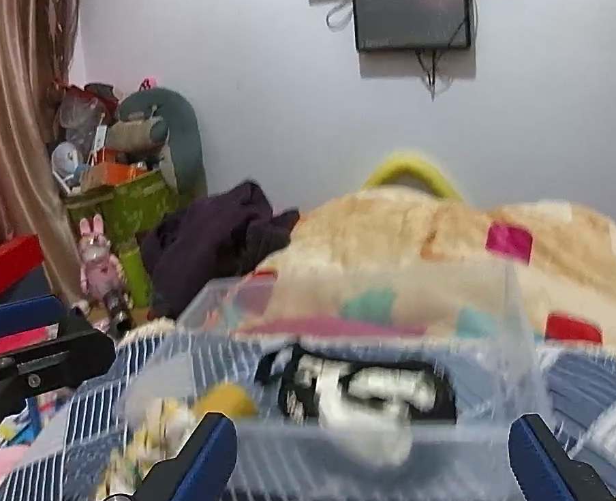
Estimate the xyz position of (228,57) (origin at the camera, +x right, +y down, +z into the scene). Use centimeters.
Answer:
(-35.2, -81.6, 163.0)

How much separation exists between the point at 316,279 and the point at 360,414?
0.12 metres

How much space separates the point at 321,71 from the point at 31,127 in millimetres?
1306

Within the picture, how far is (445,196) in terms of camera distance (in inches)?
58.42

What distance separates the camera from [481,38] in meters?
1.24

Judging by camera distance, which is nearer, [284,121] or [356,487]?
[356,487]

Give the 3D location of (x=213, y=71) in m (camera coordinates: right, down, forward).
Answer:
(-0.422, -0.777, 1.678)

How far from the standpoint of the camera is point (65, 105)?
178.0 centimetres

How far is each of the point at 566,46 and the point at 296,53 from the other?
980 mm

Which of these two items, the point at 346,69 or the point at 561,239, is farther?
the point at 346,69

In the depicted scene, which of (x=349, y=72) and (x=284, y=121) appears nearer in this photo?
(x=349, y=72)

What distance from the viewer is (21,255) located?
1.02 m

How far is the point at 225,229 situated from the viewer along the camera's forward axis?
2.642 feet

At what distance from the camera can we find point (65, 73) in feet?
6.01

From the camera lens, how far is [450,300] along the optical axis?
1.019 ft

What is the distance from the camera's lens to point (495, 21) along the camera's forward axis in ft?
3.90

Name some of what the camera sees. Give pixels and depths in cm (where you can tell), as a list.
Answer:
- yellow patterned cloth (150, 429): 20.2 cm
- yellow sponge (227, 398): 28.0 cm
- clear plastic box (382, 456)

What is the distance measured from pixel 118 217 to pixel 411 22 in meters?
1.28
